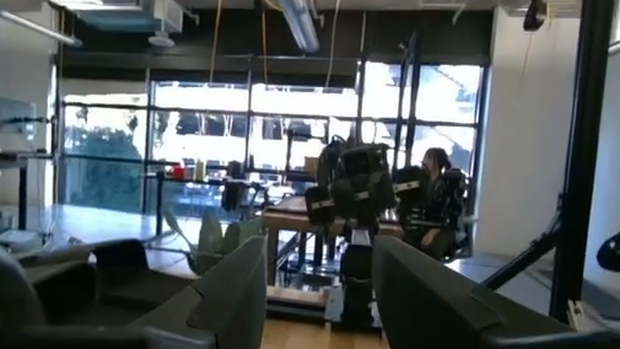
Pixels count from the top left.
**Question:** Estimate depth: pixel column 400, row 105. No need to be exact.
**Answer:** 493cm

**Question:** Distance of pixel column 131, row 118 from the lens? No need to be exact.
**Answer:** 516cm

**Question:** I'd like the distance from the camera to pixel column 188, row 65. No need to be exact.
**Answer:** 517cm

